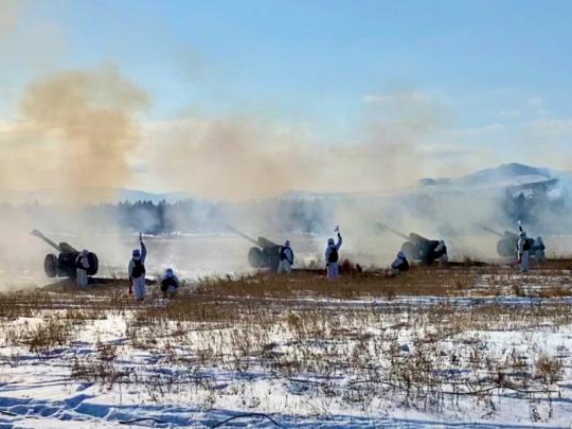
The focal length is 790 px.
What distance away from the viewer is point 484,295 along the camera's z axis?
26152 mm

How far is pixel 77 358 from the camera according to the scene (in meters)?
13.9

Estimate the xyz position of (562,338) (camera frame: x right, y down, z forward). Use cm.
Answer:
(514, 230, 1493)

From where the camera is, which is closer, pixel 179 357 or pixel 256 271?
pixel 179 357

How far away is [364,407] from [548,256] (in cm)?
5069

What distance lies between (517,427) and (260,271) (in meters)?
34.7

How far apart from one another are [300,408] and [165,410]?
5.63 ft

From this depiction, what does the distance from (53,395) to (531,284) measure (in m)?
23.8

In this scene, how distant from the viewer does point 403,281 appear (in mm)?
33929

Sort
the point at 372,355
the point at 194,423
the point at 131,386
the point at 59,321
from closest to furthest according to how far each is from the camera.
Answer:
the point at 194,423 → the point at 131,386 → the point at 372,355 → the point at 59,321

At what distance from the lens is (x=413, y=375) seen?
38.0ft

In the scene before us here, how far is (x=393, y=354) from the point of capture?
44.5ft

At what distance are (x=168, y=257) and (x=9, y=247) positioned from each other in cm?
1262

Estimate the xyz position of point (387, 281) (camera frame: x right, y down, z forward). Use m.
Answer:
(4.28, 2.83, 33.81)

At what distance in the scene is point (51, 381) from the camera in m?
11.9

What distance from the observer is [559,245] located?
255ft

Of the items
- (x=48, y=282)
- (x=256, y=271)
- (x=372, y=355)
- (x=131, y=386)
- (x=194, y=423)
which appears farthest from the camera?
(x=256, y=271)

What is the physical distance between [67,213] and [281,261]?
24.3m

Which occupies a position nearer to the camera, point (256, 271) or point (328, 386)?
point (328, 386)

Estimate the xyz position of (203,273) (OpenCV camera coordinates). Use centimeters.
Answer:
(-463, 335, 4455)

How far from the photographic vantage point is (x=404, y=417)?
961 cm

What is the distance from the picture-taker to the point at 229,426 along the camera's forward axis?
949cm

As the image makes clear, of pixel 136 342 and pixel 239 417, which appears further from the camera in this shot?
pixel 136 342
